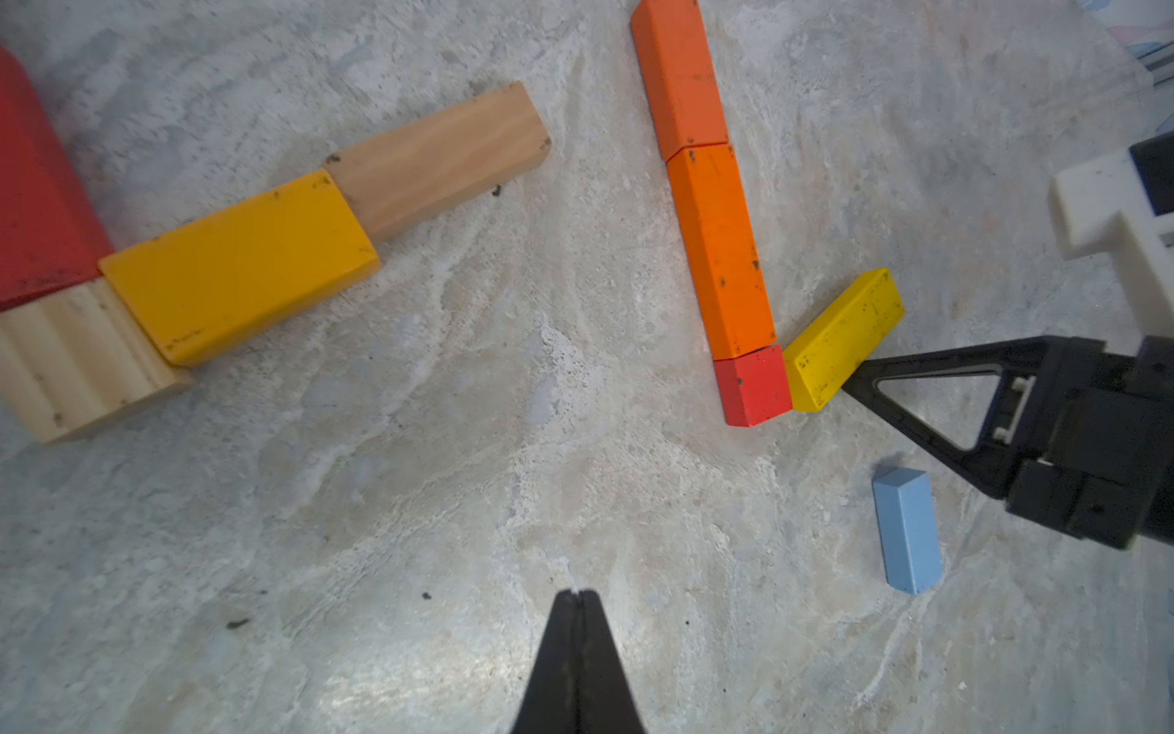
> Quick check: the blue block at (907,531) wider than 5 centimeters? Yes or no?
No.
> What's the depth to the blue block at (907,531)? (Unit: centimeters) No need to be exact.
23 centimeters.
